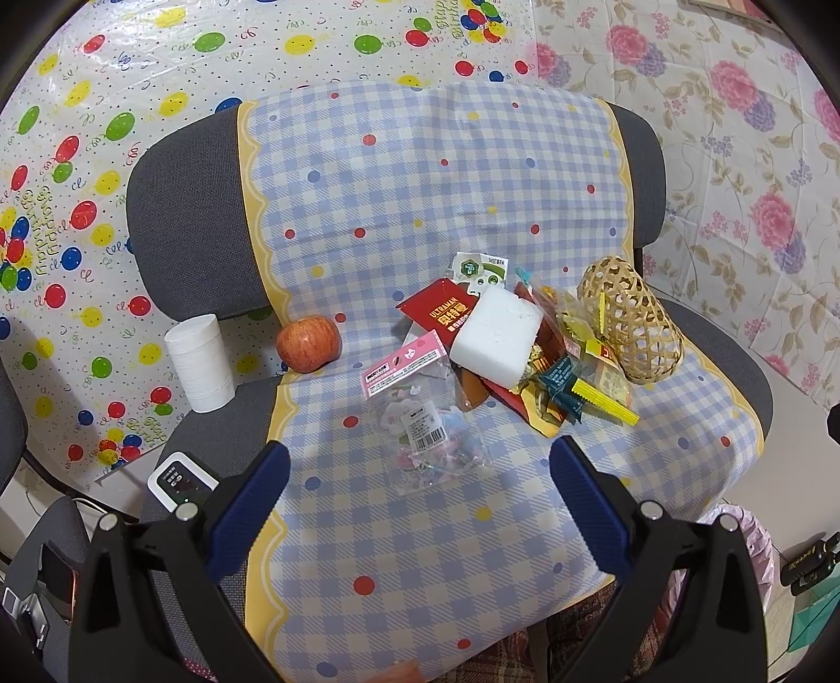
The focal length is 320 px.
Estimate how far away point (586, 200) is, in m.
0.41
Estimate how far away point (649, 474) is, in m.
0.22
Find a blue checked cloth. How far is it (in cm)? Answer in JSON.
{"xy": [374, 577], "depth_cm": 19.1}
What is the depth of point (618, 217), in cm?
42.8
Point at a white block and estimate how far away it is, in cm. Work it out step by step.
Position in the image: (494, 342)
Edges: (466, 319), (530, 351)
Size in pixels = √((530 - 466)² + (351 - 319)²) = 72 px
Physical size ≈ 6.6 cm
Distance from the camera = focal length × physical size / size in pixels = 320 × 6.6 / 72 = 29.3 cm
